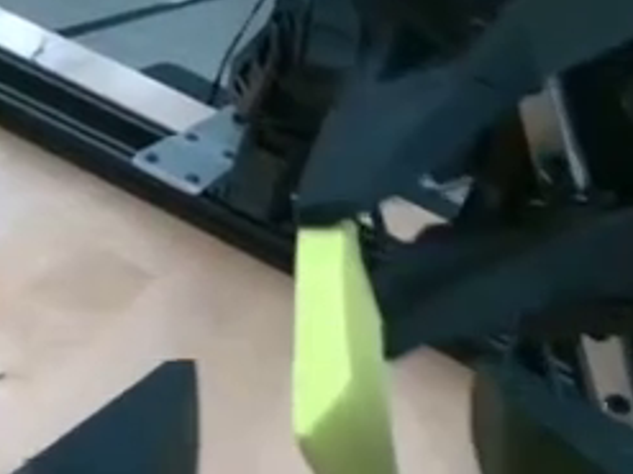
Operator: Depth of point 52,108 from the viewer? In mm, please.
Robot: Maybe 556 millimetres.
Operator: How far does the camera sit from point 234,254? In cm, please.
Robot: It's about 51.3 centimetres away.
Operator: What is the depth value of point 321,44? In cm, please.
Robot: Roughly 45.6 centimetres.
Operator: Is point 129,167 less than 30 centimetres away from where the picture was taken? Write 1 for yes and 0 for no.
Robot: 0
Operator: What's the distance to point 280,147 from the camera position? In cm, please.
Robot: I'd say 50.5 centimetres.
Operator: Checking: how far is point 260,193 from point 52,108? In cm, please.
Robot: Straight line: 16.3 centimetres.
